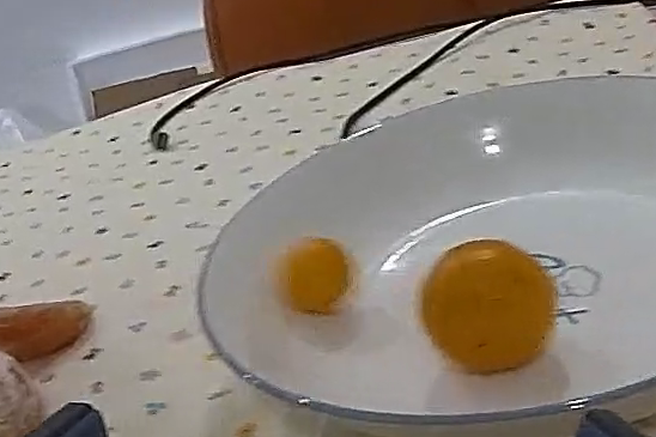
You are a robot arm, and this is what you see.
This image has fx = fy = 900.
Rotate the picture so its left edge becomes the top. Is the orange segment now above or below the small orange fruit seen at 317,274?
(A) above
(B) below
A
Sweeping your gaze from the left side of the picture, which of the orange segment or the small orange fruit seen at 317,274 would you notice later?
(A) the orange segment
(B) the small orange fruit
B
